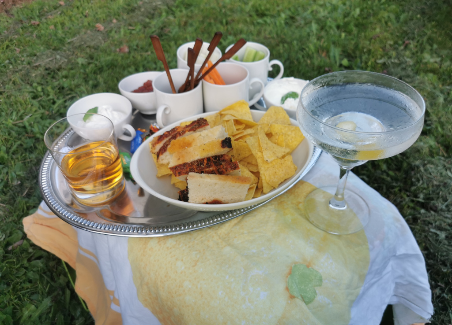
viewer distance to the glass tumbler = 50 centimeters.
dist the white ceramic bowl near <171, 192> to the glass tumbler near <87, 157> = 10 centimeters.
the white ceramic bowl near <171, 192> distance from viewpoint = 52 centimeters.
